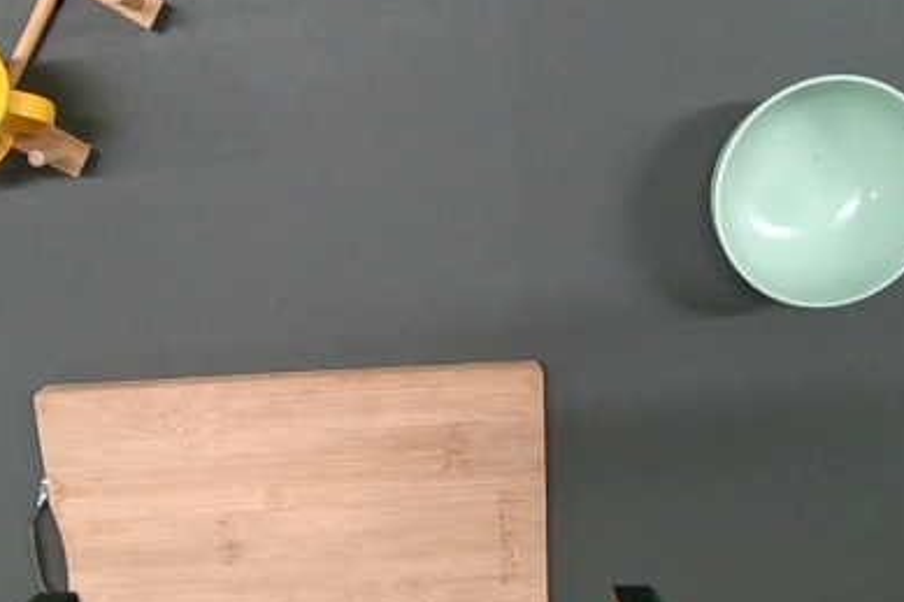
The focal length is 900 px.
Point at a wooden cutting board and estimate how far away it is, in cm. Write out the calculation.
Position in the image: (319, 535)
Endpoints: (66, 549), (544, 525)
Size in the image = √((544 - 66)² + (549 - 525)²) = 479 px
Actual size ≈ 32.4 cm
Distance = focal length × actual size / size in the image = 900 × 32.4 / 479 = 60.9 cm
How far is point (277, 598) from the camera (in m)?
0.616
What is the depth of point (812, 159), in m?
0.557
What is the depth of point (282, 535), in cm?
60.6
